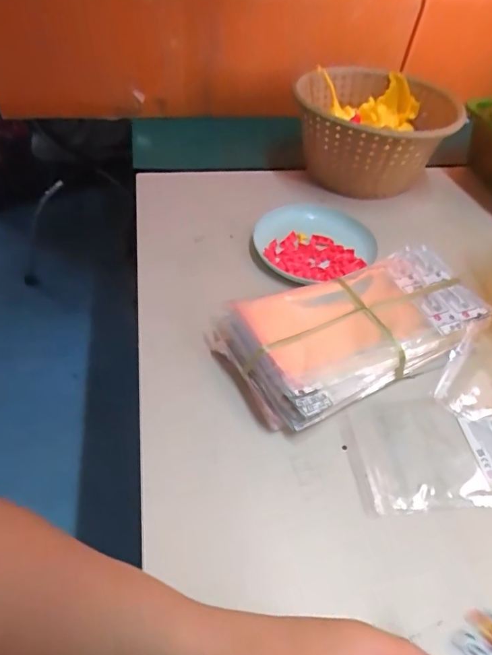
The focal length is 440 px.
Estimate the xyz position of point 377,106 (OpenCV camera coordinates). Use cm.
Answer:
(18.7, -31.3, 62.0)

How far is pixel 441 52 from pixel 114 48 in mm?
549

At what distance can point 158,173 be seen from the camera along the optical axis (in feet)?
2.06

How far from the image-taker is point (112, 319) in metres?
1.31

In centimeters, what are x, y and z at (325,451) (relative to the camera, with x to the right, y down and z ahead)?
(6.5, 10.1, 35.8)

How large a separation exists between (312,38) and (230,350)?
2.420ft

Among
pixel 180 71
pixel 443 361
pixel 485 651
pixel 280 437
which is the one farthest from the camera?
pixel 180 71

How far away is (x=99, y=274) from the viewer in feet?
4.87

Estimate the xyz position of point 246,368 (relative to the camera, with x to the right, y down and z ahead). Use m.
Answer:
(0.000, 0.036, 0.378)

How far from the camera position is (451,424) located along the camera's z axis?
382 millimetres

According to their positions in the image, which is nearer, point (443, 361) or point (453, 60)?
point (443, 361)

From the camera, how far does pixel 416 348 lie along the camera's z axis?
0.41 meters

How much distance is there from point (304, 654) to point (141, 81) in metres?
0.68

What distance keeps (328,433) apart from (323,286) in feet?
0.50

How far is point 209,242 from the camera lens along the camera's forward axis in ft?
1.74

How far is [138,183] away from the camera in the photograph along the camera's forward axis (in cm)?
60.9

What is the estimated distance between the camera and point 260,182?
63.6cm

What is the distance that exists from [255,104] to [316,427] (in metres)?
0.76

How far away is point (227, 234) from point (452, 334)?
27.8 centimetres

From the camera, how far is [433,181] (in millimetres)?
630

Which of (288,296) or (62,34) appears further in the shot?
(62,34)

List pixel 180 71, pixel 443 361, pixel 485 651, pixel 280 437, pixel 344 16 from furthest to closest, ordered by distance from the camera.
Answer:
pixel 344 16, pixel 180 71, pixel 443 361, pixel 280 437, pixel 485 651
